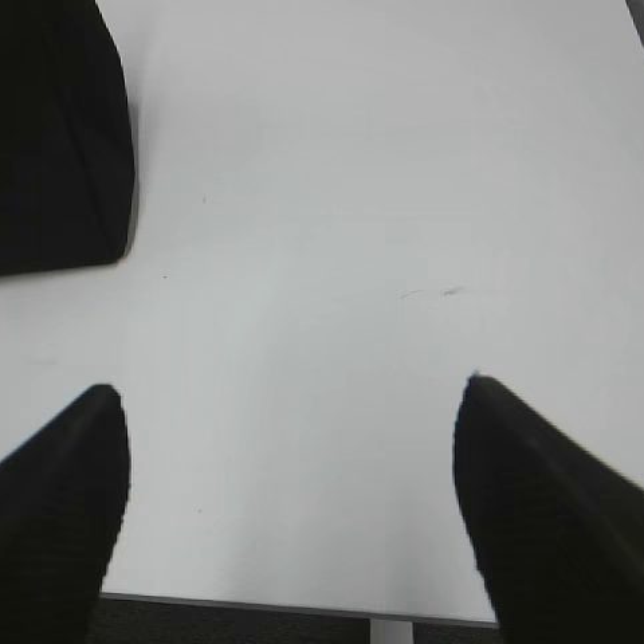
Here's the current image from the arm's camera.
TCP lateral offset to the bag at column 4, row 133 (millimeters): left 139
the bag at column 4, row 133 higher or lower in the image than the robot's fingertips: higher
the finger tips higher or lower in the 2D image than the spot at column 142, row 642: higher
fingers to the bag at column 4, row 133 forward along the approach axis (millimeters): 236
